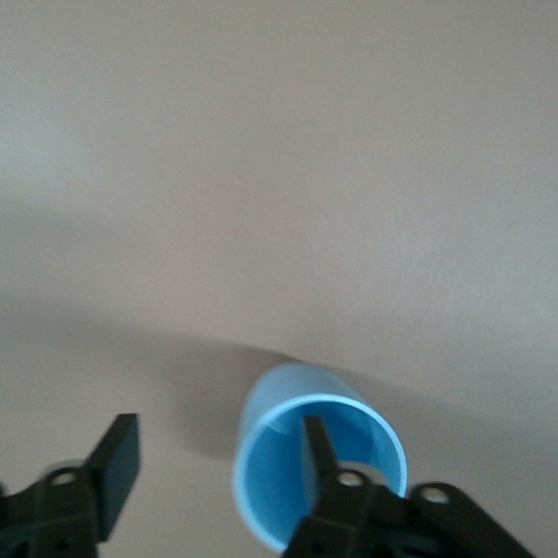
- What direction, left or right, puts the gripper in line with the cup at <277, 488>? Tell me briefly.
- right
- How far vertically does the cup at <277, 488> sit from the gripper's forward line, in the gripper's own frame? Round it. Tell me briefly.
- 2 in down in the tool frame.
